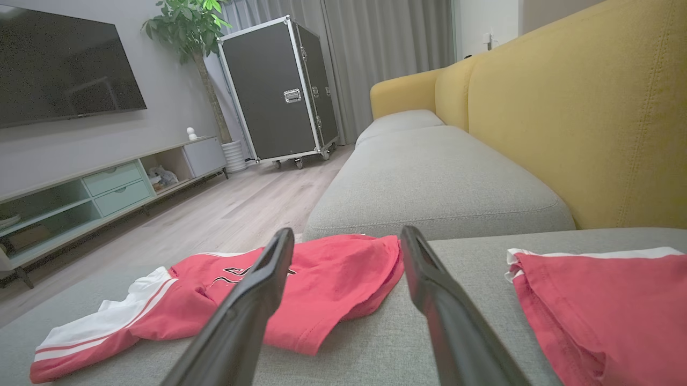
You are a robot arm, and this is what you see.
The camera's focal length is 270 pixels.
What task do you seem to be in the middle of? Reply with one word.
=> Folding
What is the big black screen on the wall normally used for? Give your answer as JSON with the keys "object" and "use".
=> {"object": "television", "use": "watching shows, films and other video"}
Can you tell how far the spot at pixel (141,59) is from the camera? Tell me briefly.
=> I'd estimate 2.41 metres.
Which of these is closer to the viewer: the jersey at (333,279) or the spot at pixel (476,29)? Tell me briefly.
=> The jersey at (333,279) is nearer the lens.
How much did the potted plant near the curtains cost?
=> I can't tell the plant's price from a photo.
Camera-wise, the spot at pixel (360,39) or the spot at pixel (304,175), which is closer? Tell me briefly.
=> That's the spot at pixel (304,175).
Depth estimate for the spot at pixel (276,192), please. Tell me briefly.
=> The camera is 2.09 metres from the spot at pixel (276,192).
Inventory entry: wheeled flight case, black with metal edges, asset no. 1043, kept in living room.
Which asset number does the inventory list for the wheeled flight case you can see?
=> Asset no. 1043
